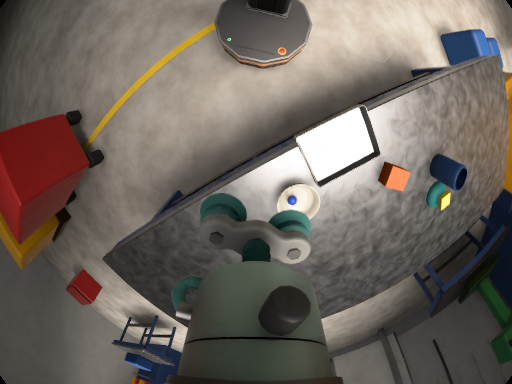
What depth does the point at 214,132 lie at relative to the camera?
130.9 centimetres

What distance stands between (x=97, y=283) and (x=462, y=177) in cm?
444.9

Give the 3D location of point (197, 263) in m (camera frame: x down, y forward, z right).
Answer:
(0.286, 0.698, -0.234)

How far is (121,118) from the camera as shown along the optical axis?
122.9 centimetres

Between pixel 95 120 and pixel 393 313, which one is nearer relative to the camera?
pixel 95 120

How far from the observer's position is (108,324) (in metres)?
3.15

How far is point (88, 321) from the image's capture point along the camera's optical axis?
104.95 inches

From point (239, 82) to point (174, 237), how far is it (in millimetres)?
1069

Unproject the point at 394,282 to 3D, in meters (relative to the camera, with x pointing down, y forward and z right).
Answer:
(0.519, 0.799, 0.794)

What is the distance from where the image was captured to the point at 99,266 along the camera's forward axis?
6.868 feet

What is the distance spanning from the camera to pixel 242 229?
0.346ft

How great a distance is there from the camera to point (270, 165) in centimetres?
52.3

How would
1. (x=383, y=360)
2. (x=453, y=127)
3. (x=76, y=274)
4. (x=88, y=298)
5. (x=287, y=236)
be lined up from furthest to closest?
(x=383, y=360) → (x=76, y=274) → (x=88, y=298) → (x=453, y=127) → (x=287, y=236)

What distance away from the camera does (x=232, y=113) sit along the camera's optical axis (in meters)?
1.25

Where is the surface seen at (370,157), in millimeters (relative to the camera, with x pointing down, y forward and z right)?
(-102, 484, 338)

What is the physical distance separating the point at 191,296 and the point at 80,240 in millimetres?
2506

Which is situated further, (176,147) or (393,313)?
(393,313)

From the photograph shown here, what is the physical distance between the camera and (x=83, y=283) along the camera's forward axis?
203.7cm

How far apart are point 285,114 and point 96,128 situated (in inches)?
65.94

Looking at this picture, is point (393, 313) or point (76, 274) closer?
point (76, 274)

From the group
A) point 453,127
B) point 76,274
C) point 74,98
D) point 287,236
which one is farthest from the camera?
point 76,274

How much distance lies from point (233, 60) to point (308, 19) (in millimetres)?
576

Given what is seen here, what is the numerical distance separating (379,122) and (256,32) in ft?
2.79
